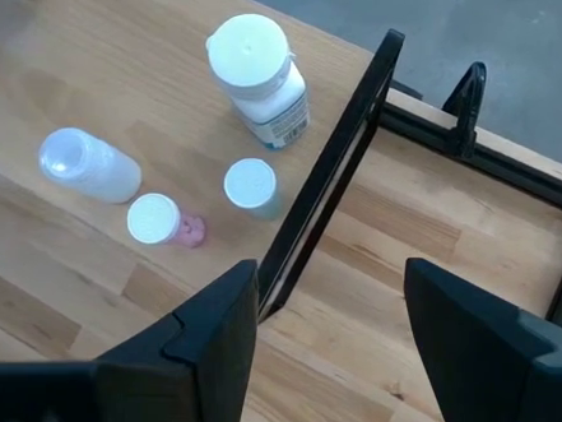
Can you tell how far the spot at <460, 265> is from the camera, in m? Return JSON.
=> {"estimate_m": 0.395}
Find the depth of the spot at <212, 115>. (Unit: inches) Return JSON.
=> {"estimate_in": 11.3}
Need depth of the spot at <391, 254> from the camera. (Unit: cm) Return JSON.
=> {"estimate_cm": 40.5}
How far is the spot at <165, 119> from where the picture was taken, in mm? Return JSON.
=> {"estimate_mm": 290}
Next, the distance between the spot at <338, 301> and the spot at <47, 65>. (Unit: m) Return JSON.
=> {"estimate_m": 0.318}
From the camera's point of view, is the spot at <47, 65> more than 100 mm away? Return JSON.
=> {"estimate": true}
